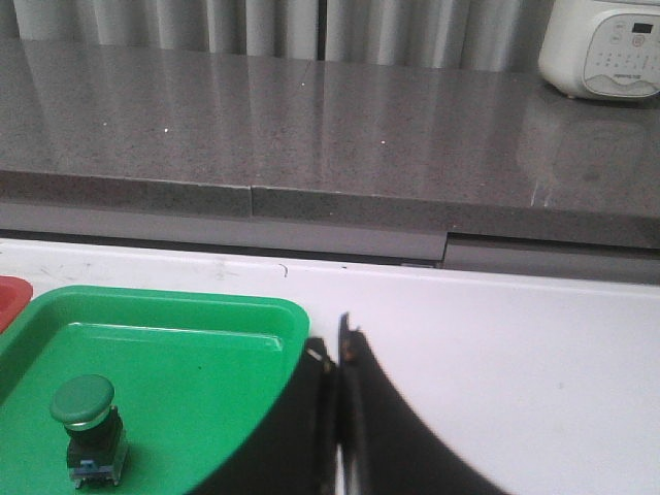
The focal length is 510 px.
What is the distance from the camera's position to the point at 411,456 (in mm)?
68

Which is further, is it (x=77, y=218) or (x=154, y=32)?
(x=154, y=32)

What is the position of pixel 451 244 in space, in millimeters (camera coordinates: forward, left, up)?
(592, -145, -11)

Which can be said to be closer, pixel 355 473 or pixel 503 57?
pixel 355 473

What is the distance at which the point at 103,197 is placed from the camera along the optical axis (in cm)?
57.5

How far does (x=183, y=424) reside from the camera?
0.399 m

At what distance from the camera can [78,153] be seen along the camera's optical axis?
609 millimetres

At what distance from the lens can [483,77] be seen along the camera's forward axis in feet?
3.280

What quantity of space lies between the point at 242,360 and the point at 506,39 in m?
0.859

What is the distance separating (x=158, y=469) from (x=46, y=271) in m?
0.303

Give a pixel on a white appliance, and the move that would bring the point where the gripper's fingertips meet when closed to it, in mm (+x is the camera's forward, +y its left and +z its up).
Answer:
(603, 46), offset (702, -440, 334)

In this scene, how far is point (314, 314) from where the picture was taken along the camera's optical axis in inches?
20.61

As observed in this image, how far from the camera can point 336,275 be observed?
582 millimetres

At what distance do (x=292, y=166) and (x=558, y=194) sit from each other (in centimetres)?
30.5

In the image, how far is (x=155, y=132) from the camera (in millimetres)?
678

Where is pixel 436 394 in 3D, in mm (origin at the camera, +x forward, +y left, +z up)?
(440, -95, -137)

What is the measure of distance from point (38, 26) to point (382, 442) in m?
1.224

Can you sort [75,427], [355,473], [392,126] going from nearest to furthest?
[355,473] < [75,427] < [392,126]
